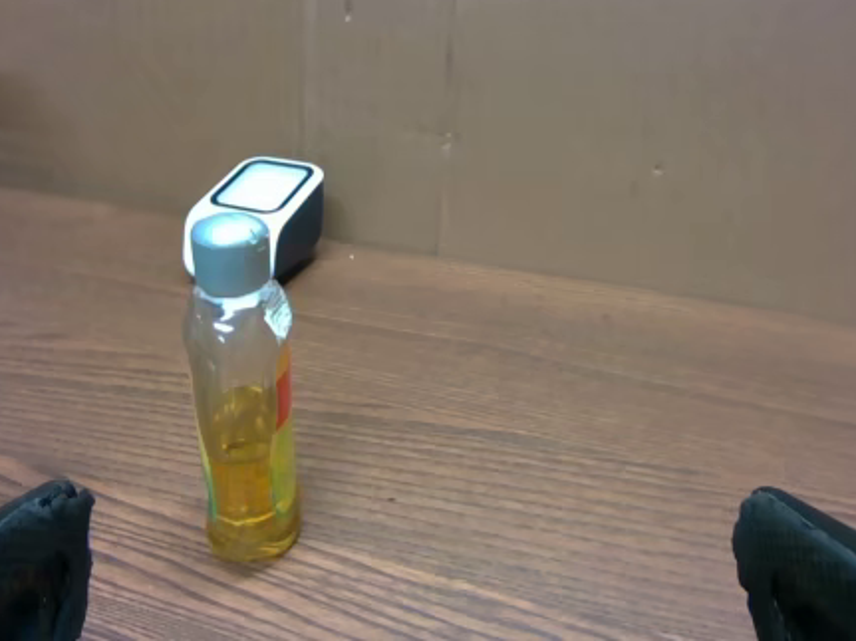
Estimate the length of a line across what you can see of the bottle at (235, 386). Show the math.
Actual size ≈ 4.0 cm
Opposite edges: (193, 388), (289, 384)
Apparent size = √((289 − 193)² + (388 − 384)²) = 96 px
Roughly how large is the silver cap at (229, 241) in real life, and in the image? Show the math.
Actual size ≈ 3.3 cm
Opposite edges: (228, 212), (233, 294)
Apparent size = √((233 − 228)² + (294 − 212)²) = 82 px
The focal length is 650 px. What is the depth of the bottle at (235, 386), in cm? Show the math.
Depth = focal length × actual size ÷ apparent size = 650 × 4.0 ÷ 96 = 27.1 cm
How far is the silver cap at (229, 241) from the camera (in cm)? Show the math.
Depth = focal length × actual size ÷ apparent size = 650 × 3.3 ÷ 82 = 26.2 cm
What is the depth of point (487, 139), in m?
0.602
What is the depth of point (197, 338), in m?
0.265
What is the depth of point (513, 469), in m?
0.379
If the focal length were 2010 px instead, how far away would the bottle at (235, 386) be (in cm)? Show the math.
Depth = focal length × actual size ÷ apparent size = 2010 × 4.0 ÷ 96 = 83.8 cm
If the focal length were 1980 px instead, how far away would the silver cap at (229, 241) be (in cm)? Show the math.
Depth = focal length × actual size ÷ apparent size = 1980 × 3.3 ÷ 82 = 79.7 cm
